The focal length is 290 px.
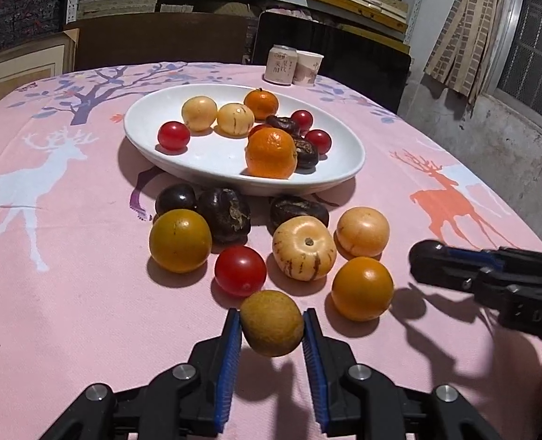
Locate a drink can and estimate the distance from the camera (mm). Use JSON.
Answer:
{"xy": [283, 64], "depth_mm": 577}

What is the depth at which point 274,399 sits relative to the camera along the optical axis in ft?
0.390

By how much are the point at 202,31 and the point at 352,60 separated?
2.677ft

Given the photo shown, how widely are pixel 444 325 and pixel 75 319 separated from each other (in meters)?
0.240

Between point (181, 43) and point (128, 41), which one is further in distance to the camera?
point (181, 43)

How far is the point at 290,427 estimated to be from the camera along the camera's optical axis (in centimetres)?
10.8

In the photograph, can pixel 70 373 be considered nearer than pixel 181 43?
Yes

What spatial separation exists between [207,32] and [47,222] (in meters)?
1.358

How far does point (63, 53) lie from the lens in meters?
0.894

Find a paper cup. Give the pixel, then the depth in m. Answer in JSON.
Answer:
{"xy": [309, 67], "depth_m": 0.611}

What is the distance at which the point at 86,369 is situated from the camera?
0.345 feet

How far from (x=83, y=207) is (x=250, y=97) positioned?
0.246 m

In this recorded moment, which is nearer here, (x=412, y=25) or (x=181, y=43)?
(x=181, y=43)

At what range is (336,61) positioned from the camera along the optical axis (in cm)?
138.4

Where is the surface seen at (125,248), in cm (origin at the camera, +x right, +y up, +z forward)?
(-9.6, -1.7, 17.3)

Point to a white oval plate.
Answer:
[200, 158]

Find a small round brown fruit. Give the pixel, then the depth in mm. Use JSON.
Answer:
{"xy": [271, 324], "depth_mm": 102}

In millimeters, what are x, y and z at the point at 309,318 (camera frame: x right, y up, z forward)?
(15, -39, 109)

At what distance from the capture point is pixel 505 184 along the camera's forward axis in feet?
3.741

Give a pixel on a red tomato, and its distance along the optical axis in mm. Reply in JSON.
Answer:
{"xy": [240, 270], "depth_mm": 153}

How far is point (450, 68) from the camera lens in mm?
1225

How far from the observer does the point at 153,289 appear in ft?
0.509
